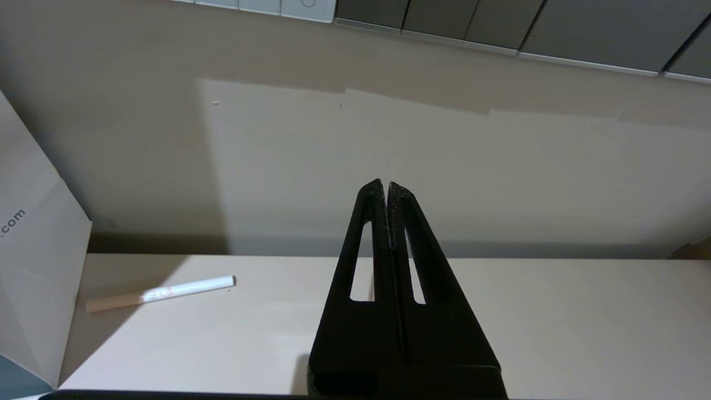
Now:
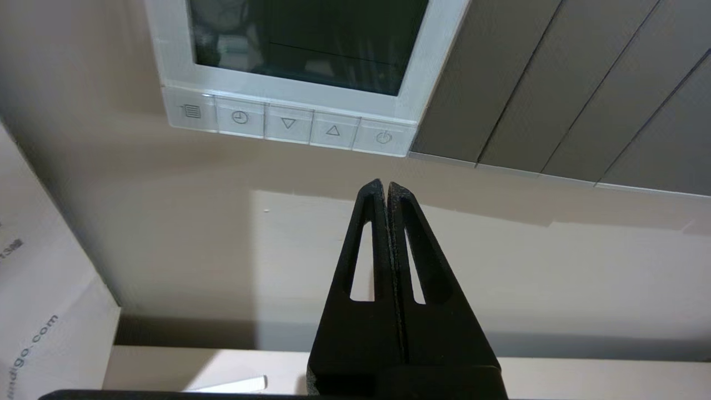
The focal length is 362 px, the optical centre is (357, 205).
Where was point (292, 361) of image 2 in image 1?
[261, 264]
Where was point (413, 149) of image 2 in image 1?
[338, 13]
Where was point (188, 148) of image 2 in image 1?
[128, 29]
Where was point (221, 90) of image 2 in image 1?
out of view
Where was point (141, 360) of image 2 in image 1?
[115, 265]
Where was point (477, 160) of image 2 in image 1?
[402, 25]
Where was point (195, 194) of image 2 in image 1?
[145, 85]
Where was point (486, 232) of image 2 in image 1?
[430, 122]
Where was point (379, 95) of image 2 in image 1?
out of view
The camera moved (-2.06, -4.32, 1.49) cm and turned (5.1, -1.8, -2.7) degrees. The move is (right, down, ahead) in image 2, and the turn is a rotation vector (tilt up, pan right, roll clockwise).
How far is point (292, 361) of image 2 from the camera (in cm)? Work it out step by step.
In image 1: (261, 264)
Lens distortion: small
Without the rotation = (261, 264) rotated by (-5.1, 1.8, 2.7) degrees = (268, 293)
Parallax in y = 293 - 361 = -68 px
Pixels from centre = 293 - 205 = 88 px
Depth = (focal length × move down - pixels from centre × move ahead) / parallax = (362 × (-4.32) - 88 × 1.49) / (-68) = (-1563.84 - 131.12) / (-68) = -1694.96 / (-68) = 24.9 cm
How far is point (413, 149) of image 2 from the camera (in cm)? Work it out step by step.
In image 1: (338, 13)
Lens distortion: small
Without the rotation = (338, 13) rotated by (-5.1, 1.8, 2.7) degrees = (358, 52)
Parallax in y = 52 - 149 = -97 px
Pixels from centre = 52 - 205 = -153 px
Depth = (focal length × move down - pixels from centre × move ahead) / parallax = (362 × (-4.32) - (-153) × 1.49) / (-97) = (-1563.84 - (-227.97)) / (-97) = -1335.87 / (-97) = 13.8 cm
